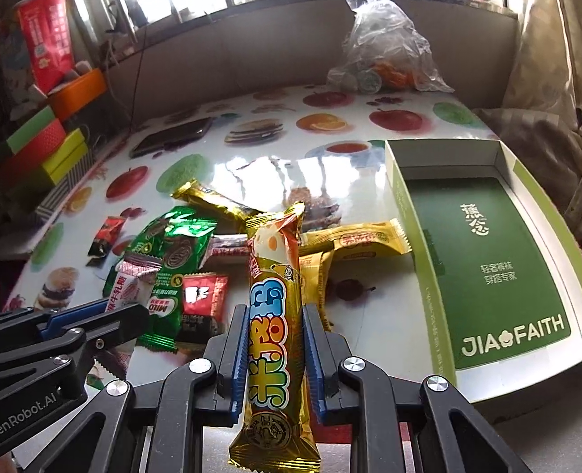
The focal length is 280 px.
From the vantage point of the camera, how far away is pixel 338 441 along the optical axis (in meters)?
0.126

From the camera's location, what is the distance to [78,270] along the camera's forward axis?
0.865 feet

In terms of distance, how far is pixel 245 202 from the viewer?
286mm

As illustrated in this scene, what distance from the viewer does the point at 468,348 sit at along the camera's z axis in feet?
0.471

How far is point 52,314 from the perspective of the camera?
0.343 feet

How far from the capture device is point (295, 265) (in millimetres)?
128

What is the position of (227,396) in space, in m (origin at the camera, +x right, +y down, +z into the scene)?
(-0.018, 0.047, 0.069)

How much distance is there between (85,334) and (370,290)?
179 mm

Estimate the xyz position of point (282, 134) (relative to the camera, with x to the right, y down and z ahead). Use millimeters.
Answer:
(-10, -148, 382)

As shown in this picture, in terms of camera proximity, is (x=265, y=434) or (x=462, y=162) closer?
(x=265, y=434)

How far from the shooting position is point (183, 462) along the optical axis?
40mm

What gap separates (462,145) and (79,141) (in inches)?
28.46

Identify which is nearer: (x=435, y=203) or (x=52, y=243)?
(x=435, y=203)

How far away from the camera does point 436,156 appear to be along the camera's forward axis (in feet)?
0.851

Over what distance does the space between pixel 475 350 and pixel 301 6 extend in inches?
25.88

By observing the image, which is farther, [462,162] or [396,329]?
[462,162]

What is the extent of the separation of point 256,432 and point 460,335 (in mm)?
144

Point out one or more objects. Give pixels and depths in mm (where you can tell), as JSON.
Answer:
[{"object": "long gold foil snack stick", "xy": [274, 338], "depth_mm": 101}, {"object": "open green cardboard box", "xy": [511, 267]}]
